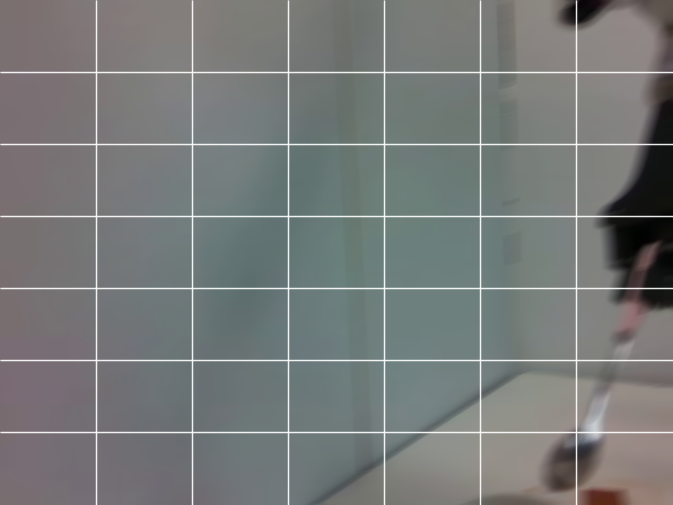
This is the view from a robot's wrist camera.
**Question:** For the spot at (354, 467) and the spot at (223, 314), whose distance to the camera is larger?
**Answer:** the spot at (354, 467)

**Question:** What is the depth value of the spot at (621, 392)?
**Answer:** around 0.808 metres

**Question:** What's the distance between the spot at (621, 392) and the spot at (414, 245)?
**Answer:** around 0.354 metres

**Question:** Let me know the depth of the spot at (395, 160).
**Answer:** around 0.642 metres

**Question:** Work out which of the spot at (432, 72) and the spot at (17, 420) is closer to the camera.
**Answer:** the spot at (17, 420)

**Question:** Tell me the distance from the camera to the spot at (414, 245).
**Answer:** around 0.680 metres

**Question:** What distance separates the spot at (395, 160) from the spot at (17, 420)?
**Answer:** around 0.417 metres

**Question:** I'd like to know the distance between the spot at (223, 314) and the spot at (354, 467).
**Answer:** around 0.236 metres

